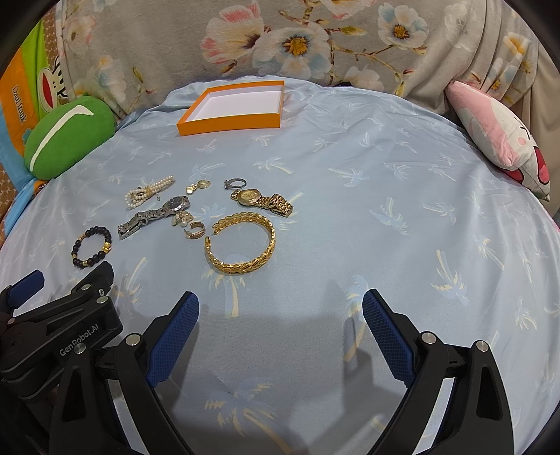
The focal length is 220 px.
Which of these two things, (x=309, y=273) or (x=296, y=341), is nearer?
(x=296, y=341)

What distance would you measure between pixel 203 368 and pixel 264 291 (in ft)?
0.218

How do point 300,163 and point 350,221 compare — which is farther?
point 300,163

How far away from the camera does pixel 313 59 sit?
0.452m

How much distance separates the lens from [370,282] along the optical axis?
14.4cm

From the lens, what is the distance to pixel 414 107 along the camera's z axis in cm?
47.1

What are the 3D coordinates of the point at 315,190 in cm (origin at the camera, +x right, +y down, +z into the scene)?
(3.5, -4.7, 22.2)

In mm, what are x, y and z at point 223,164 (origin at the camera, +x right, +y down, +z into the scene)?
(-77, -94, 270)

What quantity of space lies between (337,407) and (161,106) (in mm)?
703

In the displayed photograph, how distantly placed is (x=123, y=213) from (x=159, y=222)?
0.223 feet

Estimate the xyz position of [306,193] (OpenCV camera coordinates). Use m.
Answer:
(0.025, -0.043, 0.218)

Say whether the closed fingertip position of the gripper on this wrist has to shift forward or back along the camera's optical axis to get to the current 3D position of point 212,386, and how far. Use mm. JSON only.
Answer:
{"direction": "back", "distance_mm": 30}

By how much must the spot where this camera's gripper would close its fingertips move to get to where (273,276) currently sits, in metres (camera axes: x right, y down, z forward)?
(-0.006, -0.007, 0.024)

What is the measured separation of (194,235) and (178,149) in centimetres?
23.2

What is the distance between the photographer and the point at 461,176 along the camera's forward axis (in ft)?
0.876

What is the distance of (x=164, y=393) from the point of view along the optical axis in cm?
9.2

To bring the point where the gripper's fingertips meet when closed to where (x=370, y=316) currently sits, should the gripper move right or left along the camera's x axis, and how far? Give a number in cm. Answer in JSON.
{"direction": "right", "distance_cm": 4.6}

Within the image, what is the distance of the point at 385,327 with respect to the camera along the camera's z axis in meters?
0.082

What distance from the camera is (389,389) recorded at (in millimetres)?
92

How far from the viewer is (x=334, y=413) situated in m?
0.087

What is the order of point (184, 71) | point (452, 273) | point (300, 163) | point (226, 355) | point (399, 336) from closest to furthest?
1. point (399, 336)
2. point (226, 355)
3. point (452, 273)
4. point (300, 163)
5. point (184, 71)

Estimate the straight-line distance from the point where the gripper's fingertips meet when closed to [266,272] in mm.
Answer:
30

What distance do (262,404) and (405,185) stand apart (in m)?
0.267

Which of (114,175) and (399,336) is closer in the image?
(399,336)

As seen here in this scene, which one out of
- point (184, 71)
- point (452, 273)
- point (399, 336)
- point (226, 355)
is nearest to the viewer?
point (399, 336)

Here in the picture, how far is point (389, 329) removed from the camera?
0.078 m

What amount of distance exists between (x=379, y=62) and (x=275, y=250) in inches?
25.38
